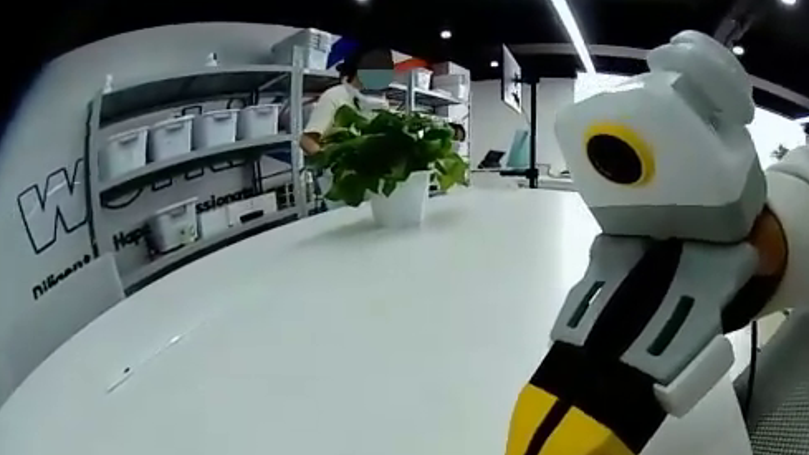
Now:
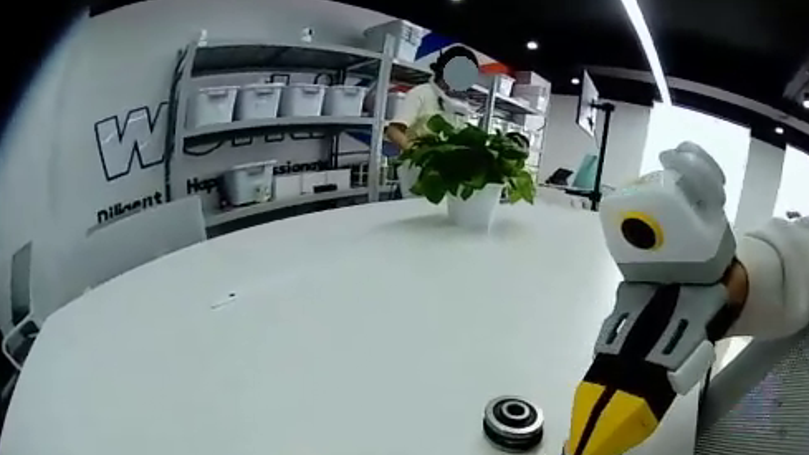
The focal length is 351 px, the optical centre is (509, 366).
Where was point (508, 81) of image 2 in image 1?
[426, 74]
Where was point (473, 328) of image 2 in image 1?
[407, 365]
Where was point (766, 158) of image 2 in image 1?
hidden
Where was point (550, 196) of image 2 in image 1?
[484, 181]
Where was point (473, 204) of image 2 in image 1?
[400, 199]
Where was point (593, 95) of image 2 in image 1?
[515, 70]
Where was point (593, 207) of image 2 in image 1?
[531, 185]
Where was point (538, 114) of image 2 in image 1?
[461, 103]
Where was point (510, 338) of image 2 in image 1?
[461, 371]
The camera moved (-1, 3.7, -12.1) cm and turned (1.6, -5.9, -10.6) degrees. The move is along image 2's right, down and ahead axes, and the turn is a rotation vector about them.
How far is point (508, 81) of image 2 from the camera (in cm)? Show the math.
Match in image 1: (426, 74)
Lens distortion: too large to triangulate
Depth ~ 298.5 cm
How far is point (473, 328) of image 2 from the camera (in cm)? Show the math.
Match in image 1: (407, 365)
Lens distortion: small
Without the rotation = (407, 365) rotated by (-1.6, 5.9, 10.6) degrees = (446, 360)
Disparity in y = 360 - 328 = 32 px
Pixels from centre = 360 - 366 = -6 px
Depth = (focal length * move down - pixels from centre * move ahead) / disparity = (351 * 3.7 - (-6) * (-12.1)) / 32 = (1298.7 - 72.6) / 32 = 1226.1 / 32 = 38.3 cm
